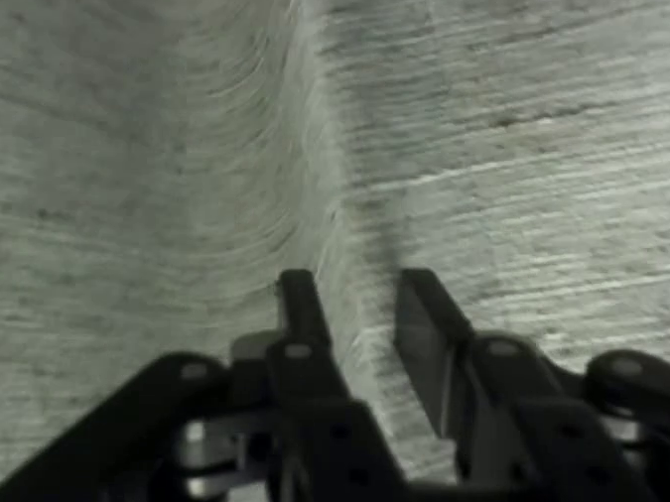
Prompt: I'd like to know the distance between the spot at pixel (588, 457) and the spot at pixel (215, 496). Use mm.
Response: 59 millimeters

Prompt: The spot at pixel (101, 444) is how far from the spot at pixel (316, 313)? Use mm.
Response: 57 millimeters

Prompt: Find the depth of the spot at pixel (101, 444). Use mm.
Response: 98 millimeters

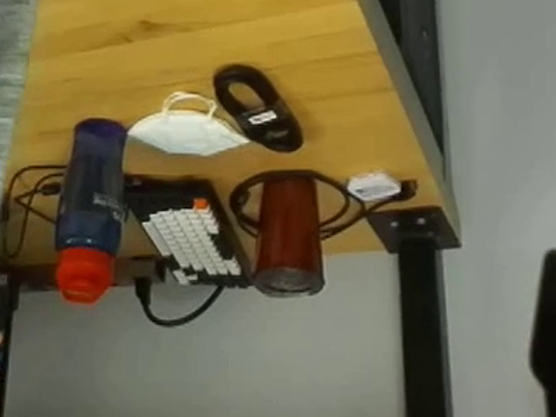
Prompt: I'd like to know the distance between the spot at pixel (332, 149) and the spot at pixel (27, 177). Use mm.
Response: 380 millimeters

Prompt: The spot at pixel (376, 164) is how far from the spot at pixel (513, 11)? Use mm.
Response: 420 millimeters

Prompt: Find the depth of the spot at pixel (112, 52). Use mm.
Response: 1060 millimeters

